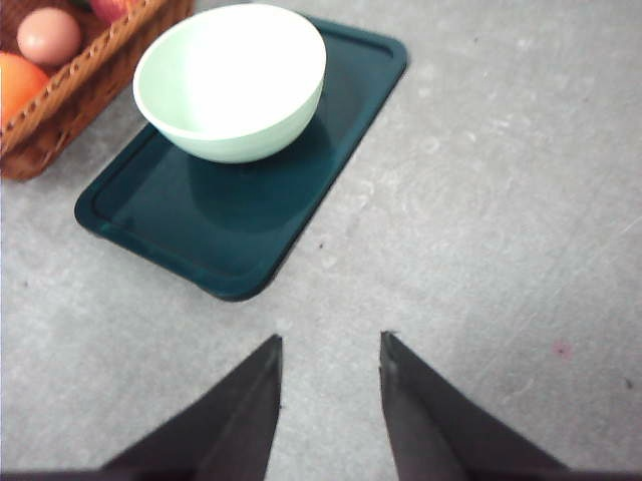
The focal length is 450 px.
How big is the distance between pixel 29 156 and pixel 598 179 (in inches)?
16.15

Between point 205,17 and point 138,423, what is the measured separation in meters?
0.283

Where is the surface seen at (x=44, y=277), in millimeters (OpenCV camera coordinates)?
(-196, 26, 314)

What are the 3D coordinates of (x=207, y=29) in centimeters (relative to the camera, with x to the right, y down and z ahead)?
(-9.2, -15.8, 34.4)

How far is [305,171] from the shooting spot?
33.7 centimetres

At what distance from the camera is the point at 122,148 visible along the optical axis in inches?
14.54

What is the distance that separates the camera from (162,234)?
319mm

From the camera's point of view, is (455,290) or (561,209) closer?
(455,290)

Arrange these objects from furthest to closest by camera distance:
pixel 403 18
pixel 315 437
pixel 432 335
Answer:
pixel 403 18, pixel 432 335, pixel 315 437

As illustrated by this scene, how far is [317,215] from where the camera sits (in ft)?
1.056

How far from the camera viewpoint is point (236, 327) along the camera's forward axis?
284 millimetres

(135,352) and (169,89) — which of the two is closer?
(135,352)

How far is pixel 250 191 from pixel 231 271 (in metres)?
0.065

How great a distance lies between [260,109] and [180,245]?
0.419 ft

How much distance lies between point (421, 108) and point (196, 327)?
23.8 centimetres

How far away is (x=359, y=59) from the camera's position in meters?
0.394

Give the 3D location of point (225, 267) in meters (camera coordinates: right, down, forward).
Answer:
(-0.069, 0.018, 0.301)

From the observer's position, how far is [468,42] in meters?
0.399

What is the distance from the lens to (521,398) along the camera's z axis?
25.1cm

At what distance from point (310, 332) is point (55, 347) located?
0.162m

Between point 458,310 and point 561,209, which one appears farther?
point 561,209

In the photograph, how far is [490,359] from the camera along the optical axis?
0.861 ft

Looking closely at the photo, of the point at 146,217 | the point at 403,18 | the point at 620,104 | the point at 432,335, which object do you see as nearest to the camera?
the point at 432,335
